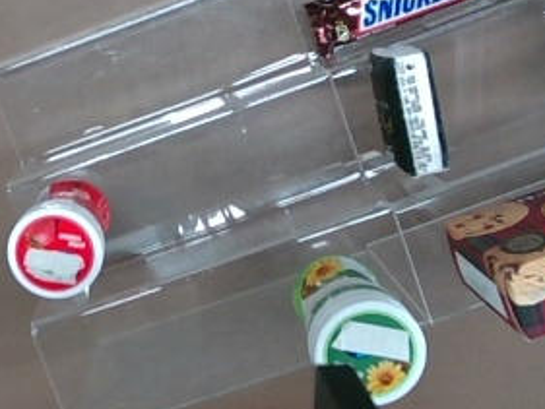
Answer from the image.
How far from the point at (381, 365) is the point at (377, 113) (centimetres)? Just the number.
22.5
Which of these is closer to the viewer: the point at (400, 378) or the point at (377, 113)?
point at (400, 378)
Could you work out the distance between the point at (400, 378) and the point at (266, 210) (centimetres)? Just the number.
24.0
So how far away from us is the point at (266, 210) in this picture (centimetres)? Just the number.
59.8
